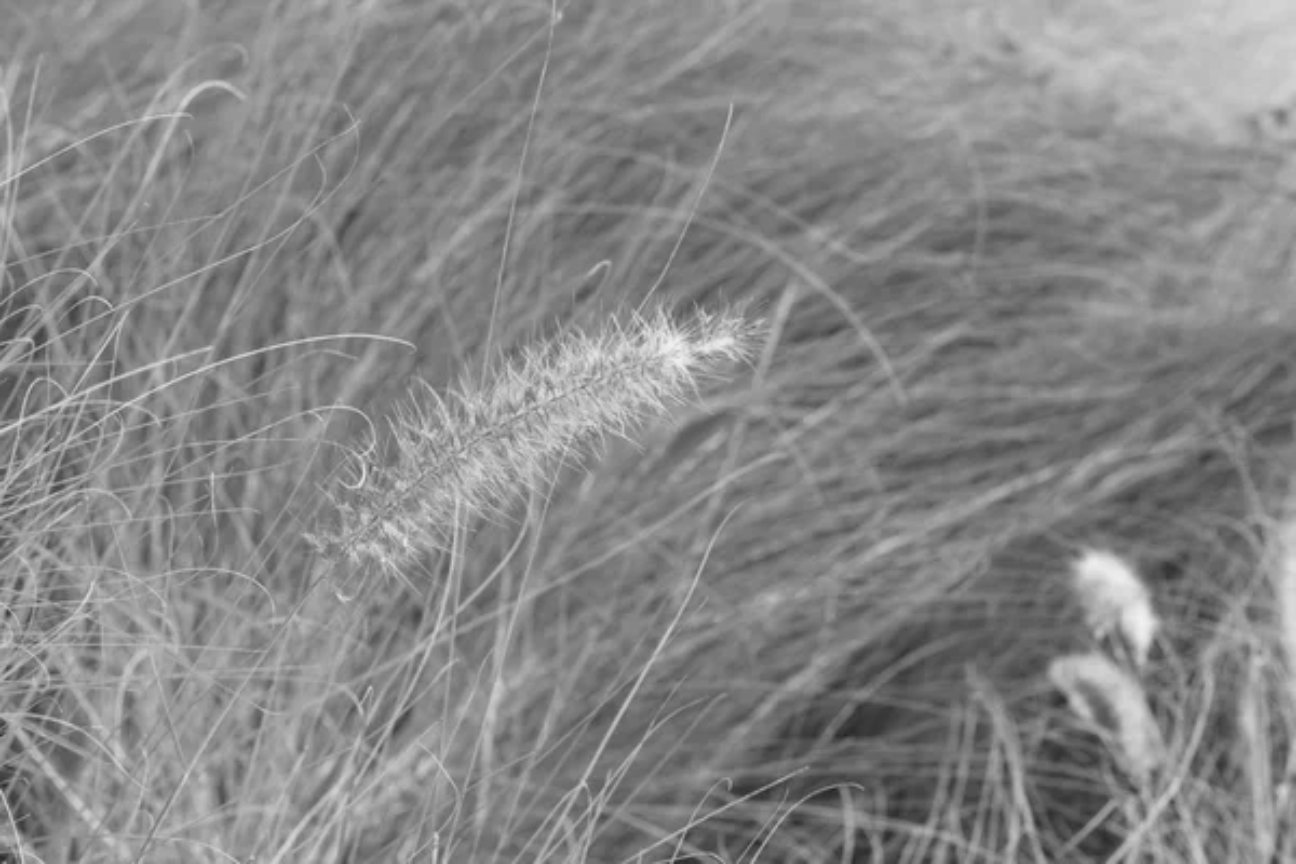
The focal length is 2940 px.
[request] depth from camera for the small fuzzy seed head at <1113, 709>
[reply] 111.6 centimetres
[request] How wide should I open the fingers to get around the small fuzzy seed head at <1113, 709>?
[reply] 2.5 centimetres
